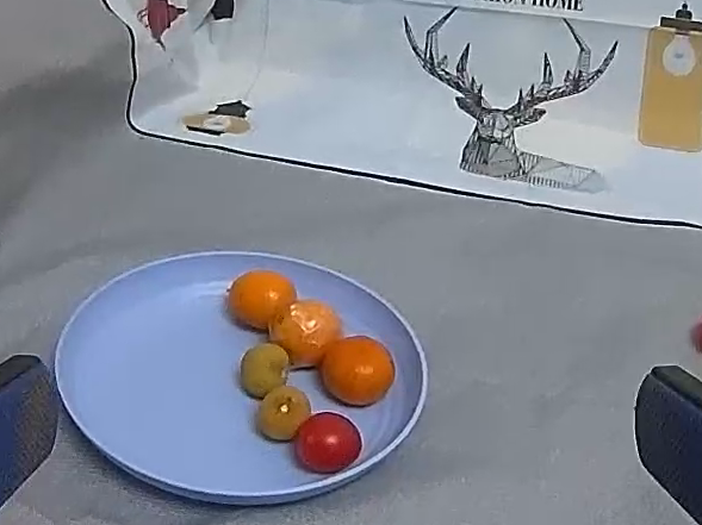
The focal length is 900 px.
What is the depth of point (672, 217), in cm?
66.7
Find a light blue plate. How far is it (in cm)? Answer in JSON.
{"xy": [148, 360], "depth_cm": 48.1}
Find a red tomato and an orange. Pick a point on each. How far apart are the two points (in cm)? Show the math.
Red tomato: pixel (327, 441), depth ≈ 41.7 cm
Orange: pixel (359, 370), depth ≈ 46.2 cm
Offset in the image plane ≈ 2.9 cm
Depth offset = 46.2 − 41.7 = 4.5 cm
Total distance = √(offset in the image plane² + depth offset²) = √(2.9² + 4.5²) = 5.4 cm
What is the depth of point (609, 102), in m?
0.767
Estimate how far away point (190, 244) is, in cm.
59.0
